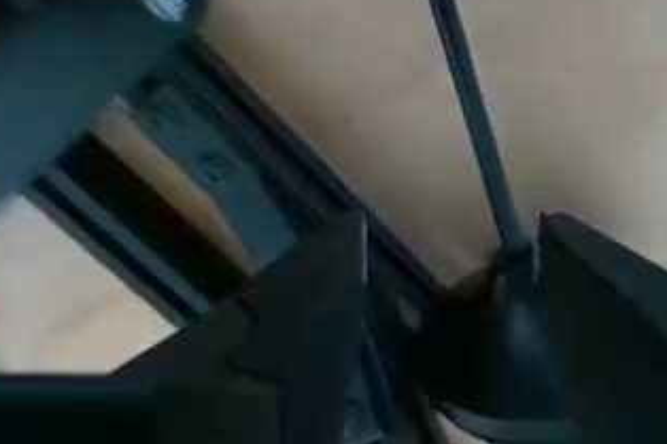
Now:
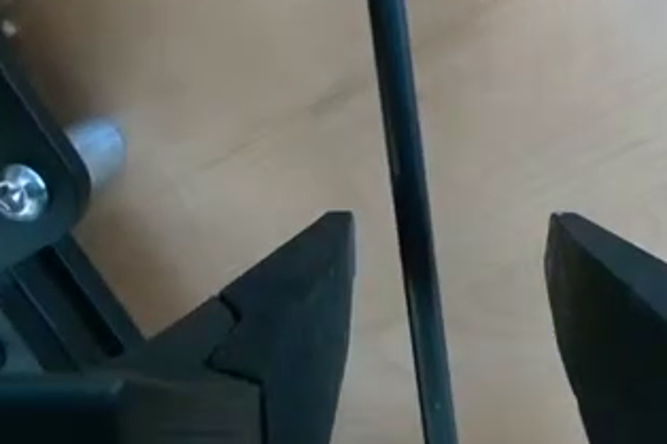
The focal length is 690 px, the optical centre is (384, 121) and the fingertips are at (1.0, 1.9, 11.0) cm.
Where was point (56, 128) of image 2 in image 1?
out of view
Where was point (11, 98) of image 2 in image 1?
out of view
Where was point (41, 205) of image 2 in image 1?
[181, 9]
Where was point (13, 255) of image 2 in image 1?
[169, 47]
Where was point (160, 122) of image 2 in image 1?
out of view
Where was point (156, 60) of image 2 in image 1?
out of view
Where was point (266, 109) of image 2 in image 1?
out of view
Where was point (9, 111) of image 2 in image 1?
out of view
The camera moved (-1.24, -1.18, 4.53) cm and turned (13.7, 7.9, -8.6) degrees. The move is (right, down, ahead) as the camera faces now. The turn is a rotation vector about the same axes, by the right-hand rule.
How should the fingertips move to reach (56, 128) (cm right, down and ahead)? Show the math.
In image 1: out of view, so can't triangulate
Estimated depth ~ 11.7 cm
Right of the camera = (x - centre x) * depth / focal length = (56 - 384) * 11.7 / 690 = -5.6 cm
Down from the camera = (y - centre y) * depth / focal length = (128 - 121) * 11.7 / 690 = 0.1 cm
Offset = (right, down, depth) - fingertips = (-5.6, 0.1, 11.7) - (1.0, 1.9, 11.0) = (-6.6, -1.8, 0.7) cm
Between the fingers? no
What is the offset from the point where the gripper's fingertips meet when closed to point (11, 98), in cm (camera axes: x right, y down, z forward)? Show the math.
In image 1: out of view, so can't triangulate
Estimated depth ~ 11.3 cm
Right of the camera = (x - centre x) * depth / focal length = (11 - 384) * 11.3 / 690 = -6.1 cm
Down from the camera = (y - centre y) * depth / focal length = (98 - 121) * 11.3 / 690 = -0.4 cm
Offset = (right, down, depth) - fingertips = (-6.1, -0.4, 11.3) - (1.0, 1.9, 11.0) = (-7.1, -2.3, 0.3) cm
Between the fingers? no
